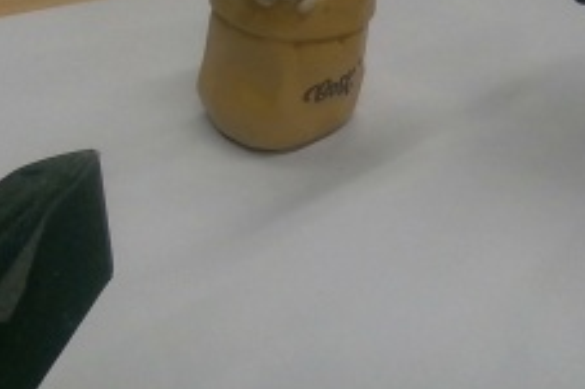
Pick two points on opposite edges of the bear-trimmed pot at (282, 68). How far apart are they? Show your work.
True span ~ 7.5 cm
Opposite edges: (206, 36), (362, 61)
Span in the image = sqrt((362 - 206)**2 + (61 - 36)**2) = 158 px
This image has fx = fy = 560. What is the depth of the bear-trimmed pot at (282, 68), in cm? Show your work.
Depth = focal length * true span / span in the image = 560 * 7.5 / 158 = 26.6 cm
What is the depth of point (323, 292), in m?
0.208
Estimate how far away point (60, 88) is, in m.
0.301
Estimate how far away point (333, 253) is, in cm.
22.4
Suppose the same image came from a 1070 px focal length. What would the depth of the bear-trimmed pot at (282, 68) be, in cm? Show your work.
Depth = focal length * true span / span in the image = 1070 * 7.5 / 158 = 50.8 cm
